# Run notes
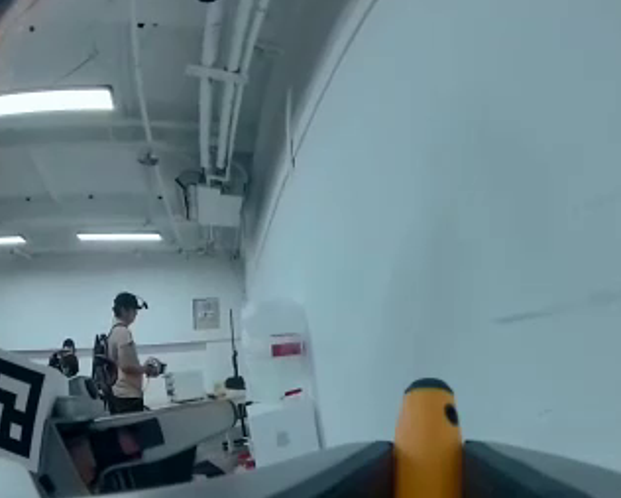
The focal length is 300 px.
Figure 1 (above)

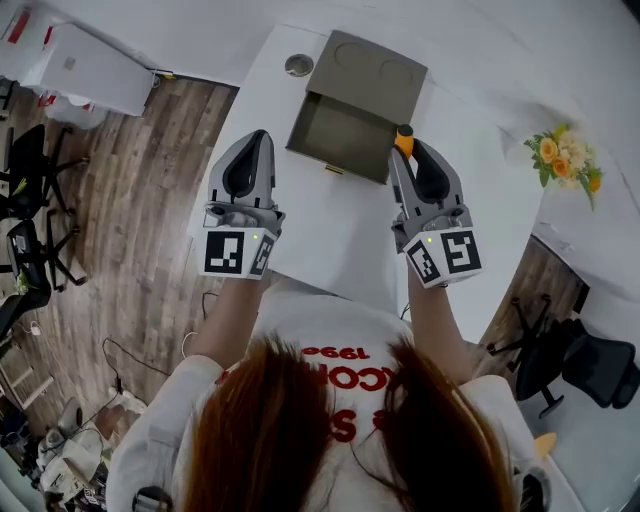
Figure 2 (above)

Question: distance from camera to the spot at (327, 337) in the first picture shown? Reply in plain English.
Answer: The distance from the camera to the spot at (327, 337) in the first picture shown comes out to 106.7cm.

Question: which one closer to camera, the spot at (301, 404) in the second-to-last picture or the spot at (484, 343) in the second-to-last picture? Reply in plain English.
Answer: In the depth comparison of the spot at (301, 404) in the second-to-last picture and the spot at (484, 343) in the second-to-last picture, the closer one is the spot at (484, 343) in the second-to-last picture.

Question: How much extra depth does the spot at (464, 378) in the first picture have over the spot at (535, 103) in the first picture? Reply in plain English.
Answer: From the viewpoint, the spot at (464, 378) in the first picture is farther than the spot at (535, 103) in the first picture by approximately 9.1cm.

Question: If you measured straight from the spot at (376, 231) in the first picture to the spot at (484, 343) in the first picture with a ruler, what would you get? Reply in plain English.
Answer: From the spot at (376, 231) in the first picture to the spot at (484, 343) in the first picture it is 41.7cm.

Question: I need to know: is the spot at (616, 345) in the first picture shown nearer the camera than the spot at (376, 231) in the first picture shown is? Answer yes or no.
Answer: Yes

